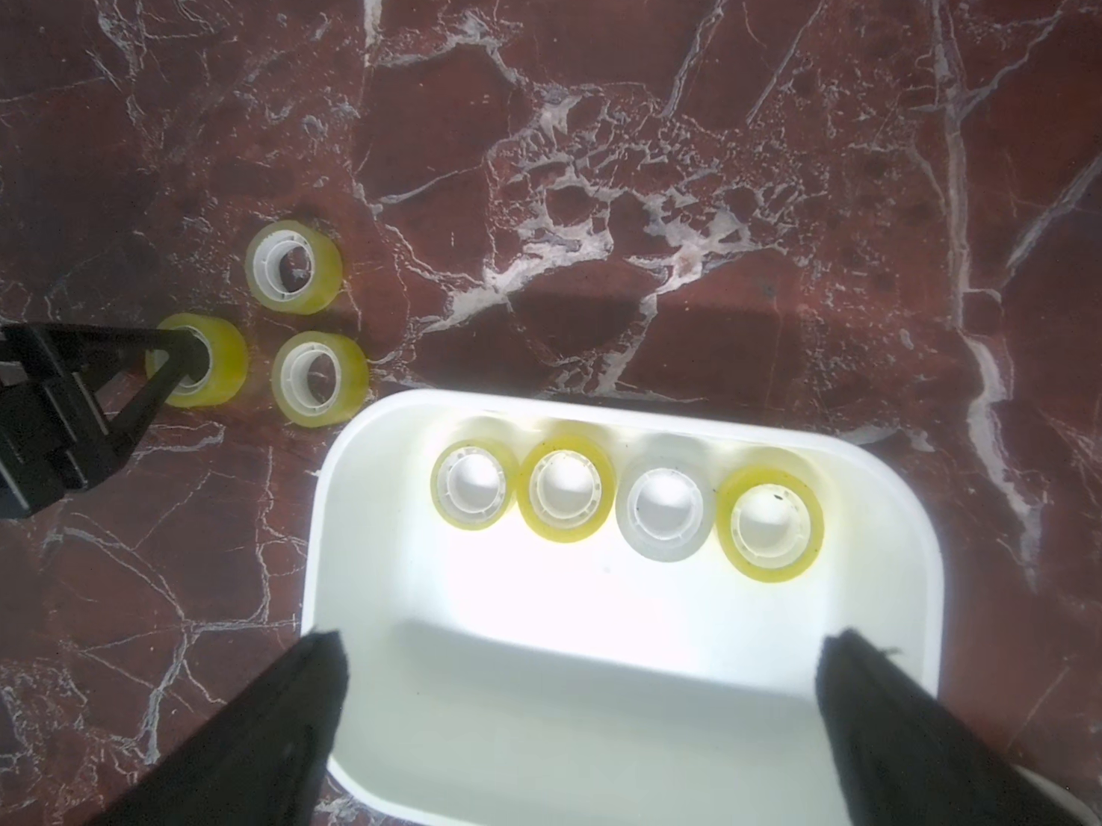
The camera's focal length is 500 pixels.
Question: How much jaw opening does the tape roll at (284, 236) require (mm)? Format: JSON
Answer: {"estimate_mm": 50}

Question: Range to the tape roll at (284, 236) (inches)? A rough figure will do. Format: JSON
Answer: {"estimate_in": 11}

